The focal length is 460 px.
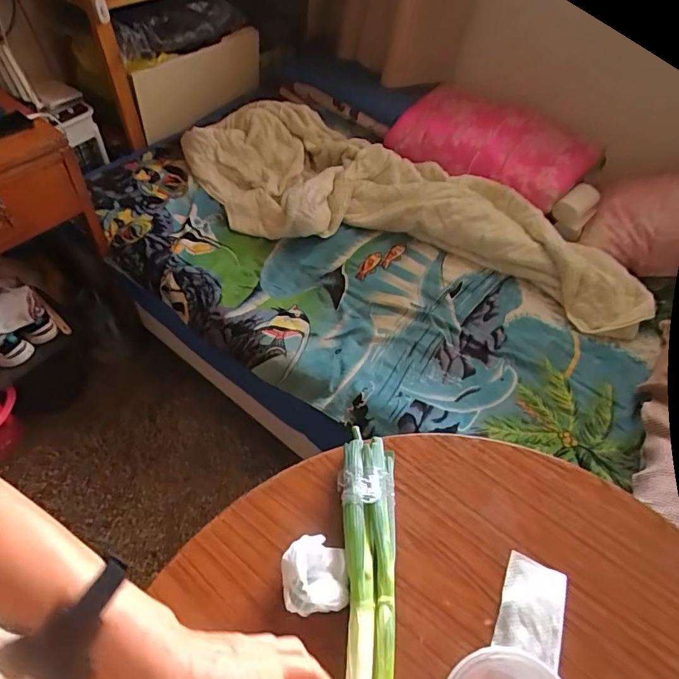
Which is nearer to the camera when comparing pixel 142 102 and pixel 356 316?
pixel 356 316

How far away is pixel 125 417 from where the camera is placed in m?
1.446

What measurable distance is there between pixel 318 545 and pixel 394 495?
120 millimetres

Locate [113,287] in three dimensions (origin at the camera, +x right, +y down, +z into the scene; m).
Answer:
(-0.717, -0.165, 1.473)

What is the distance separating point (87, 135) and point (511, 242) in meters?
1.218

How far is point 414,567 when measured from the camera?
57.4 centimetres

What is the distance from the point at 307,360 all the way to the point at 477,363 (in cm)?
40.5

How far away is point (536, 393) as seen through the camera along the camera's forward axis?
106.7 centimetres

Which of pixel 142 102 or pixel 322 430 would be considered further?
pixel 142 102

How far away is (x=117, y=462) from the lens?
1349 mm

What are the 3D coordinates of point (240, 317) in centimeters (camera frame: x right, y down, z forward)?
(-24.7, -5.4, 116.1)

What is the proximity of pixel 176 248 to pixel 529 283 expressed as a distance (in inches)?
37.13

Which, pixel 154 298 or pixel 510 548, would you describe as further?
pixel 154 298

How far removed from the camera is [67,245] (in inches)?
56.97

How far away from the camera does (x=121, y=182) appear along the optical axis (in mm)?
1330

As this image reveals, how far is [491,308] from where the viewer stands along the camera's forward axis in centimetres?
118.9

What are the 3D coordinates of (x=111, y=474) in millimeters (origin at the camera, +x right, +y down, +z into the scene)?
(-651, 387, 1327)

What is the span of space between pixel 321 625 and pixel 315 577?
0.159 ft

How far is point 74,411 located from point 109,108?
92.6cm

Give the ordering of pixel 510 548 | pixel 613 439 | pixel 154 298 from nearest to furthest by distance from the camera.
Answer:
pixel 510 548 < pixel 613 439 < pixel 154 298

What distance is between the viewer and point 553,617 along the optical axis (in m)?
0.545

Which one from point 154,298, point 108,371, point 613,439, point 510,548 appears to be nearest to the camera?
point 510,548

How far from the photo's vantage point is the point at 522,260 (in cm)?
121.8
